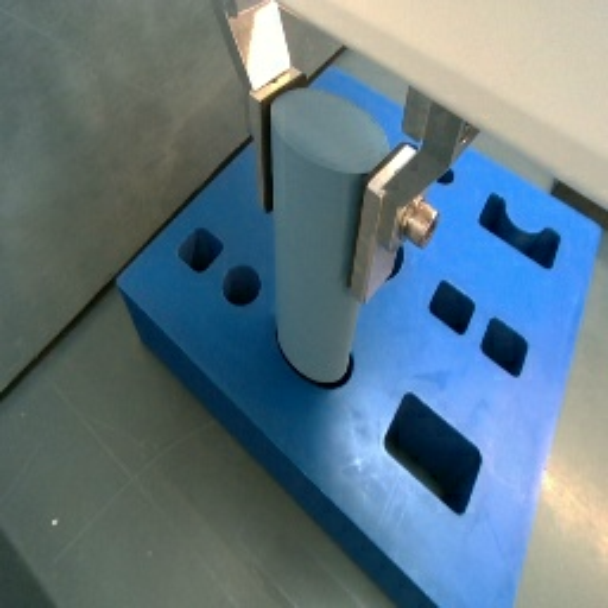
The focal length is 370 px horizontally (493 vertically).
- Range to the point at column 286, row 167?
- Roughly 0.122 metres from the viewpoint.
- Quick one: depth of the point at column 129, row 575?
- Close to 0.194 metres.
- The point at column 210, row 540 is how far from the camera?
- The point at column 210, row 540 sits about 0.203 metres away.
- What depth does the camera see the point at column 195, row 514 at?
- 0.208 metres, roughly.
- How far from the camera would you say the point at column 212, row 336 is?
- 0.202 metres, roughly.
- How far back from the lens is the point at column 587, row 255?
- I'd estimate 0.244 metres.
- Does the point at column 134, row 393 lie beyond 0.5 metres of the camera? (Y/N)
- N.
